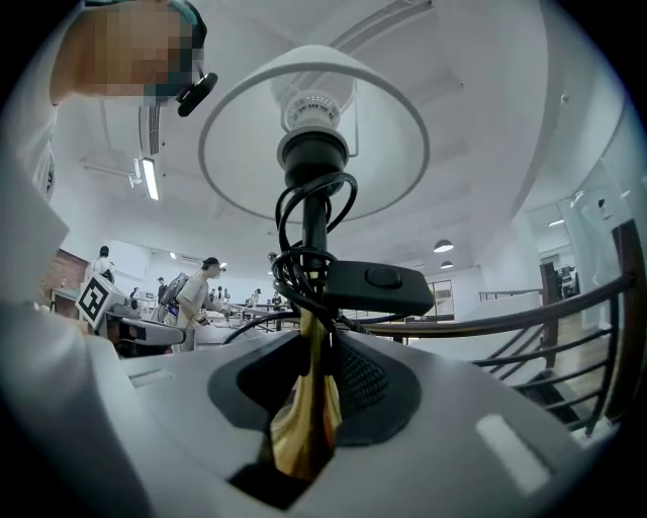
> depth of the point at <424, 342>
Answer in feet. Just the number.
5.7
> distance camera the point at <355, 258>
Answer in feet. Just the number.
23.6
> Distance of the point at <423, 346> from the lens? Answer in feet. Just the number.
5.4
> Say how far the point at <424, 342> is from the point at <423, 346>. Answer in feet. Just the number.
0.4
